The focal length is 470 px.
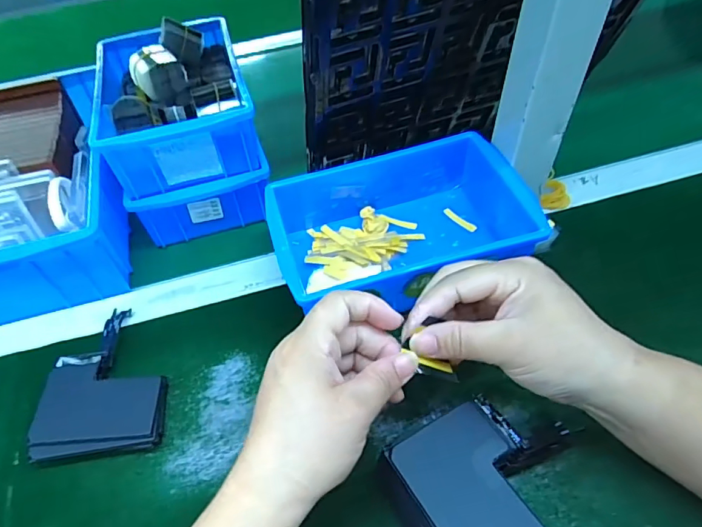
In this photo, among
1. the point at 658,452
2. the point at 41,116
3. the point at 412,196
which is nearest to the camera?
the point at 658,452

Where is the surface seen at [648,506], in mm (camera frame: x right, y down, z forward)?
(182, 149, 286)

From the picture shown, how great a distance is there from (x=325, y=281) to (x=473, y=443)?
18.9 cm

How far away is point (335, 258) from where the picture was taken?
0.407m

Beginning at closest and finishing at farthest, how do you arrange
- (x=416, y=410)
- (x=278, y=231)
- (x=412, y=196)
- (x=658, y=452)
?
(x=658, y=452), (x=416, y=410), (x=278, y=231), (x=412, y=196)

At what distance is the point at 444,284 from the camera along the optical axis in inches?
10.29

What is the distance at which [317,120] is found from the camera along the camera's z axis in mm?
392

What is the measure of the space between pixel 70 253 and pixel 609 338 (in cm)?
38.0

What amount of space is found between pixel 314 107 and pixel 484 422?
0.869 feet

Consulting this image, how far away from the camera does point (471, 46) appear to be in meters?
0.404

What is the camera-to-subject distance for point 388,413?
332 millimetres

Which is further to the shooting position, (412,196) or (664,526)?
(412,196)

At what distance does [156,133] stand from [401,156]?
0.691ft

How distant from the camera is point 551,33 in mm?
322

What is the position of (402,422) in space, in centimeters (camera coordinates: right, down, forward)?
(3.6, 11.3, 32.7)

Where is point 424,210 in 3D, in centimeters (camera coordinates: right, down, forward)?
(7.1, -5.1, 46.3)

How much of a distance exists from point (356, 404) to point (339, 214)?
0.261 m

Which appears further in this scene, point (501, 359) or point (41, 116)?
point (41, 116)

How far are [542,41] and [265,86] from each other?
35.5 centimetres

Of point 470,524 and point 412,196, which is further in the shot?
point 412,196

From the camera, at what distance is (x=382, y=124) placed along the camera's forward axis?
0.444m

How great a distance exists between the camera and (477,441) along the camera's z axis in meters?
0.262

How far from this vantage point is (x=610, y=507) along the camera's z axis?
28.5 cm
